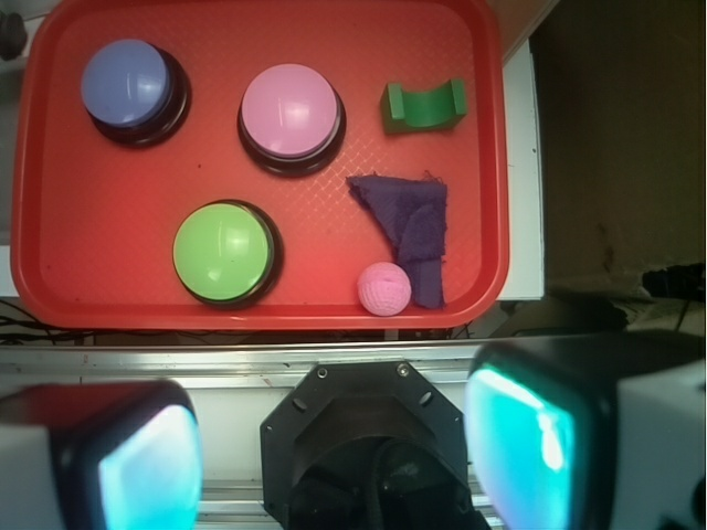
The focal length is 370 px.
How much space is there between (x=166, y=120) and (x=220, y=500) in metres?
0.30

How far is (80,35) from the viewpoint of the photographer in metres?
0.30

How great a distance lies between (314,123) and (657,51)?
254 mm

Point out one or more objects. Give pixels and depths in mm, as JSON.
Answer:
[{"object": "pink button", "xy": [291, 112], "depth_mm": 264}, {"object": "dark blue cloth", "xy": [411, 230], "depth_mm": 284}]

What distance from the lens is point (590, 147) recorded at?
0.29m

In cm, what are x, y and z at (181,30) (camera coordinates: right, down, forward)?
(-13.4, -20.8, 30.1)

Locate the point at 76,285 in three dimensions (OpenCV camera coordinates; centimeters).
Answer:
(-21.7, 1.3, 29.4)

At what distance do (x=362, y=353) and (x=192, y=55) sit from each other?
287 mm

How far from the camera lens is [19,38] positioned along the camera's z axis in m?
0.29

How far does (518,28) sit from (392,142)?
130 millimetres

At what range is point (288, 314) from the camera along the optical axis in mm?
284

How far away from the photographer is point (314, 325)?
0.923 ft

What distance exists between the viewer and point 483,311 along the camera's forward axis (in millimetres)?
287

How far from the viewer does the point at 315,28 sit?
30.2 cm

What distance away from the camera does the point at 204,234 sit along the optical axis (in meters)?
0.26
